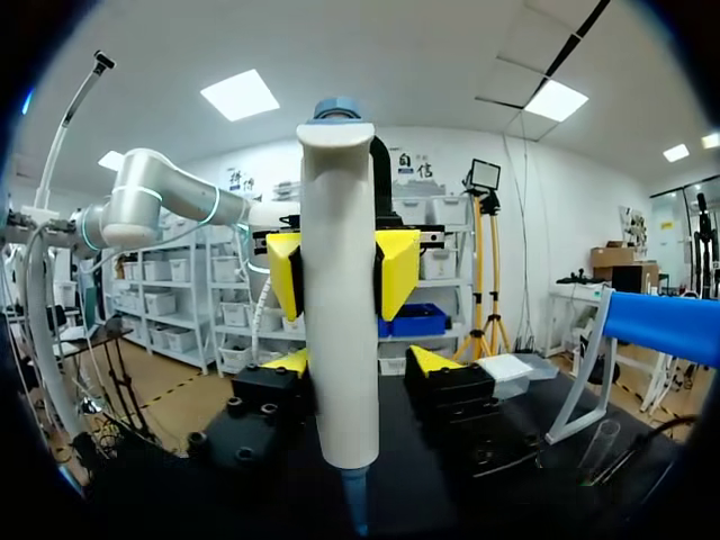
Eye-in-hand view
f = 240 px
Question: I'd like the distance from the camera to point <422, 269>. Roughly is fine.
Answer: Estimated at 1.8 m.

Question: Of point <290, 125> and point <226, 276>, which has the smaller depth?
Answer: Point <226, 276> is closer.

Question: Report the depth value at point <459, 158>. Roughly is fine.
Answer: Estimated at 2.3 m.

